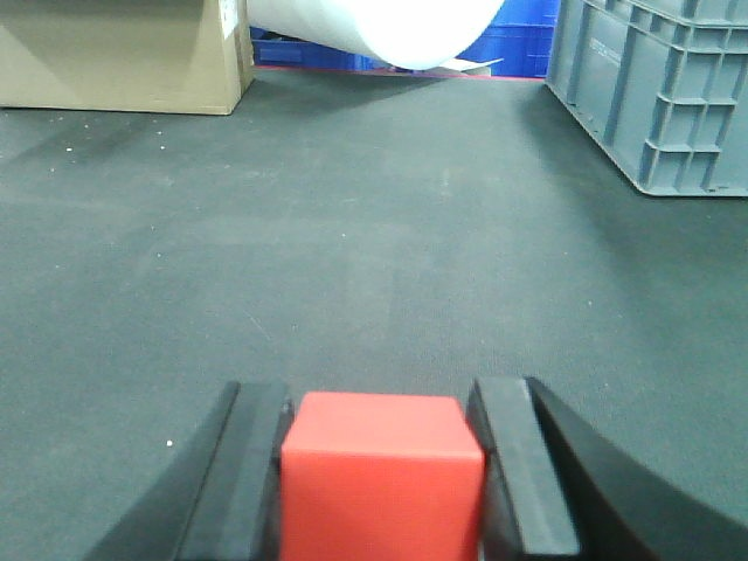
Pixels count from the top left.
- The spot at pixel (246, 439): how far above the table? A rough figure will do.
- 28 cm
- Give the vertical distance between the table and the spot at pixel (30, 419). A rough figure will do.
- 0 cm
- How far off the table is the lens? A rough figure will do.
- 35 cm
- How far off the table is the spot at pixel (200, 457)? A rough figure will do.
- 28 cm
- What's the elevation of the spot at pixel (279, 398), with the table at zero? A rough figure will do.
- 28 cm
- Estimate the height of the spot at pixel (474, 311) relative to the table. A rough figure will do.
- 0 cm
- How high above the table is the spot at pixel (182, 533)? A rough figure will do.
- 29 cm
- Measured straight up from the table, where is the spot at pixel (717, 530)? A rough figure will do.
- 29 cm
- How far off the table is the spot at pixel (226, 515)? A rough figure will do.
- 29 cm
